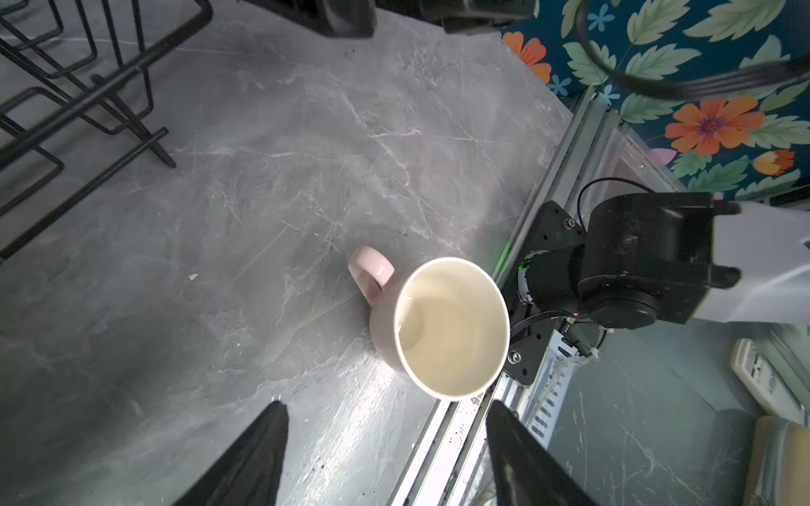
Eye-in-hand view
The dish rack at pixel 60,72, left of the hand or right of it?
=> Going by the photo, left.
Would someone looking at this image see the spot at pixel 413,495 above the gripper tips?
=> No.
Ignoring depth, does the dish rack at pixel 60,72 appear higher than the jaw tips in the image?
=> Yes.
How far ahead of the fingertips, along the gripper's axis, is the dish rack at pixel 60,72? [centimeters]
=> Roughly 18.0 cm.
